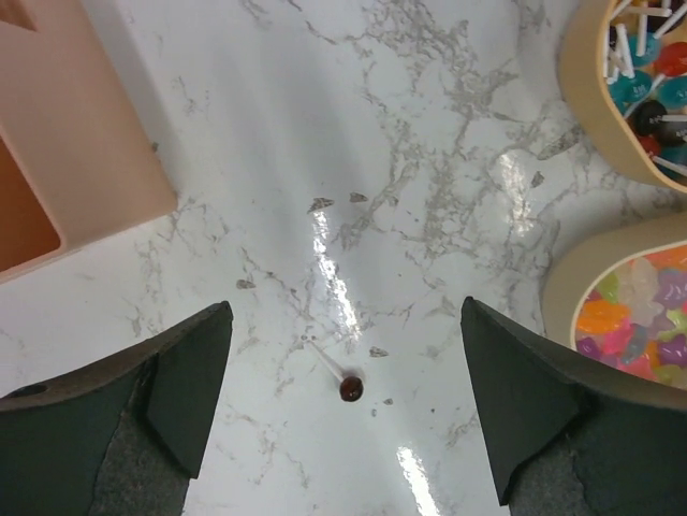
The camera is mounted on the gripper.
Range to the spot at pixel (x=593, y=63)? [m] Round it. ~0.16 metres
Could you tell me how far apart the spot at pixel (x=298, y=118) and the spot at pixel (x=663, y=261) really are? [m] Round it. ~0.19 metres
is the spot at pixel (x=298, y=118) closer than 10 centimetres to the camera No
